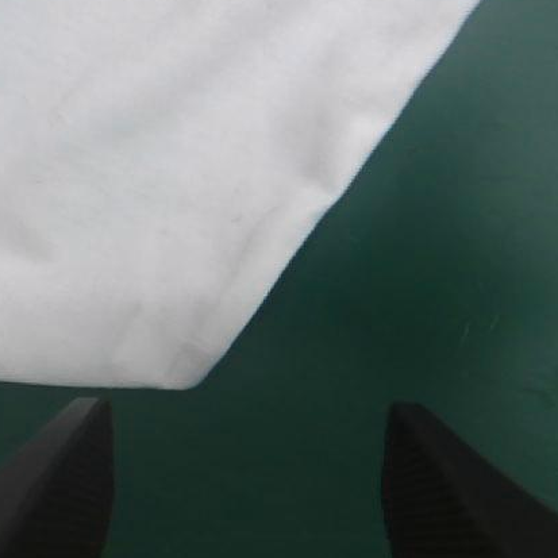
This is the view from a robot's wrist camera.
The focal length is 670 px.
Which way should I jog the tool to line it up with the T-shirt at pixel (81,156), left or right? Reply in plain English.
Measured against the claw, the T-shirt at pixel (81,156) lies left.

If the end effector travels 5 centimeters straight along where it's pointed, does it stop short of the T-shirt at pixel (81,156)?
yes

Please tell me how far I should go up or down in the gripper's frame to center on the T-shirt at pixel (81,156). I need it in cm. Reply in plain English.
In the wrist view, the vertical jog that puts the tool tip in line with the T-shirt at pixel (81,156) is 3.9 centimeters up.

